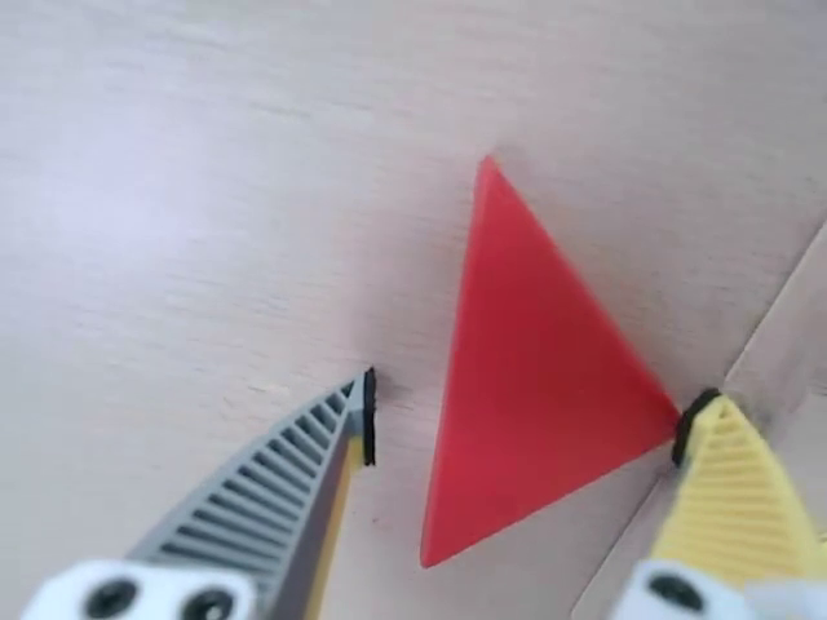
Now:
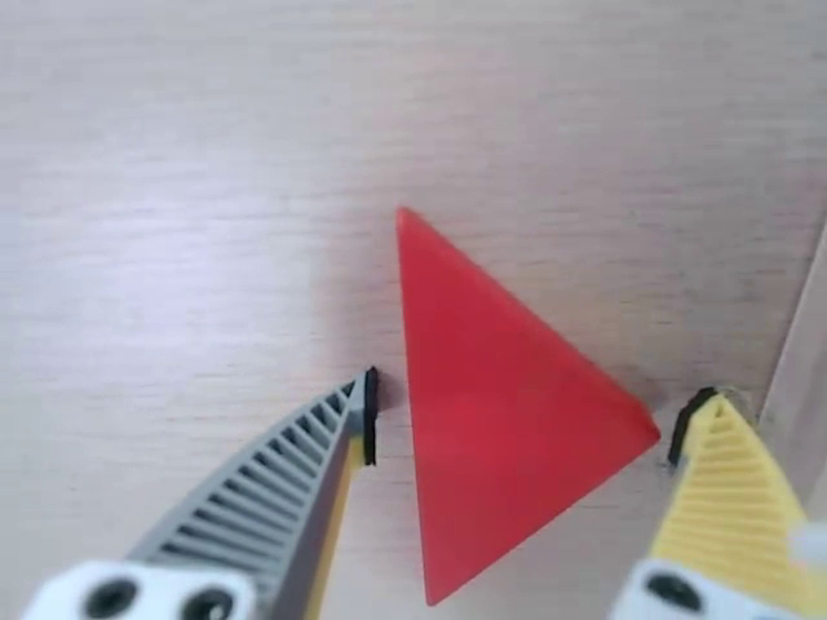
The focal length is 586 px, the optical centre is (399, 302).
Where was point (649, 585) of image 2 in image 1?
on the gripper
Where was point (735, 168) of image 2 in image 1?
[736, 193]
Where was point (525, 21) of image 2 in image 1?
out of view
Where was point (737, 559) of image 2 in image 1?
moved
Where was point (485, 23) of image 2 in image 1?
out of view
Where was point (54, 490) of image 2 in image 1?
out of view
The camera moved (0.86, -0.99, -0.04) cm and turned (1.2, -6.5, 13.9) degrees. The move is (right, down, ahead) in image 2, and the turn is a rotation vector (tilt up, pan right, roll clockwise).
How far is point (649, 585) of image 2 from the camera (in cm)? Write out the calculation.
Match in image 1: it moves with the camera, so can't triangulate
Estimated depth ≈ 7.3 cm
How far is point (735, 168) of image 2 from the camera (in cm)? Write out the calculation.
Match in image 1: (736, 193)
Lens distortion: small
Without the rotation = (736, 193) rotated by (-1.2, 6.5, -13.9) degrees = (790, 107)
Disparity in y = 107 − 168 = -61 px
Pixels from centre = 107 − 302 = -195 px
Depth = (focal length × move down − pixels from centre × move ahead) / disparity = (586 × (-0.99) − (-195) × (-0.04)) / (-61) = (-580.14 − 7.8) / (-61) = -587.94 / (-61) = 9.6 cm
